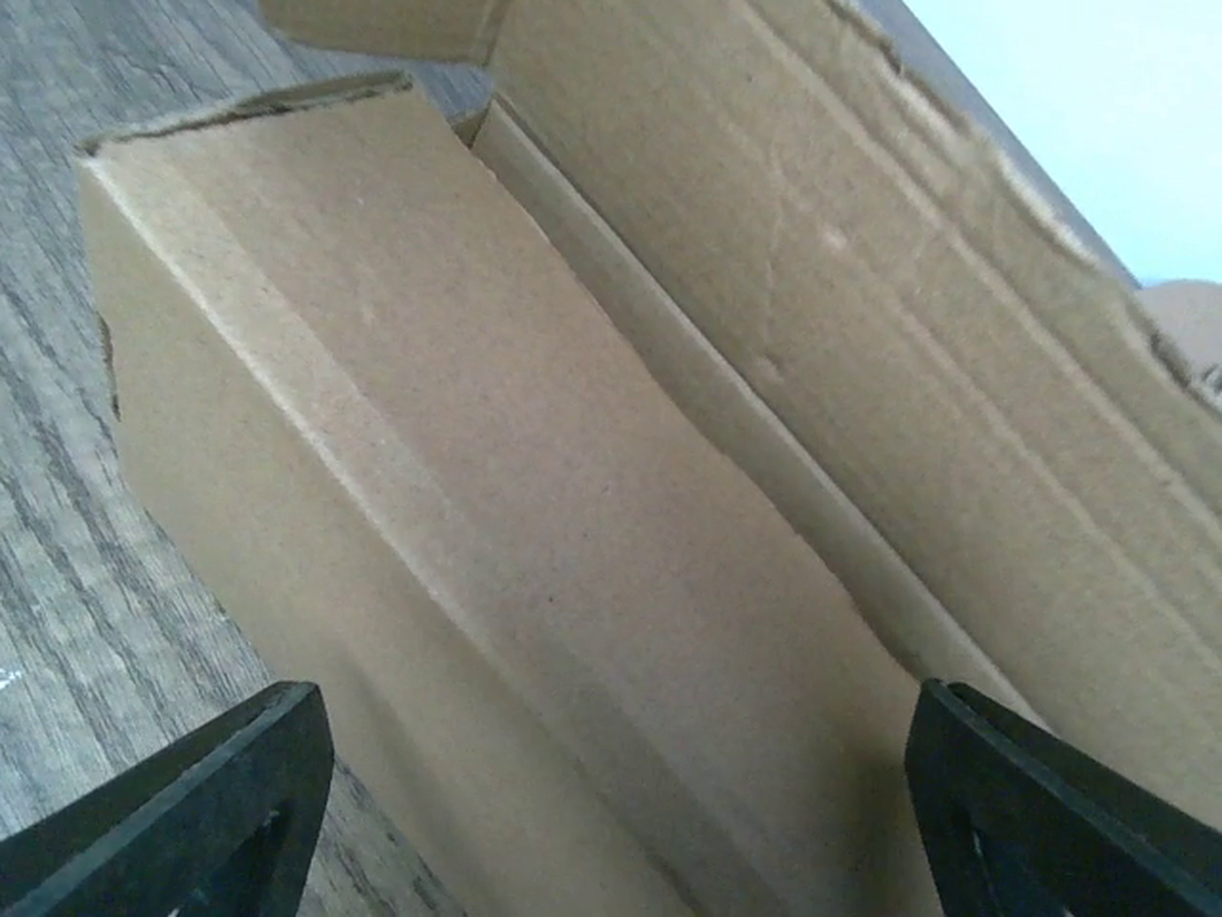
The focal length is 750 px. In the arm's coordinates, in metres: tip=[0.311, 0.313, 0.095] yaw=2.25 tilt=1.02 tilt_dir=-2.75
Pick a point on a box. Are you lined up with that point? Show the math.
Box: at (617, 530)
Going straight down, the gripper lands at: (619, 727)
Error right in the image ≈ -0.005 m
Error up in the image ≈ 0.022 m
Image right, in the arm's axes = (cos(yaw), sin(yaw)) = (cos(2.25), sin(2.25)) = (-0.628, 0.778)
Image up, in the arm's axes = (-sin(yaw), cos(yaw)) = (-0.778, -0.628)
Move = error right × image right + error up × image up = -0.005 × (-0.628, 0.778) + 0.022 × (-0.778, -0.628) = (-0.014, -0.018) m
New position = tip + move = (0.311, 0.313) + (-0.014, -0.018) = (0.297, 0.295) m
Distance to move = √((-0.014)² + (-0.018)²) = 0.023 m
Lined up (within 0.02 m)? 0.023 ≥ 0.02, so no
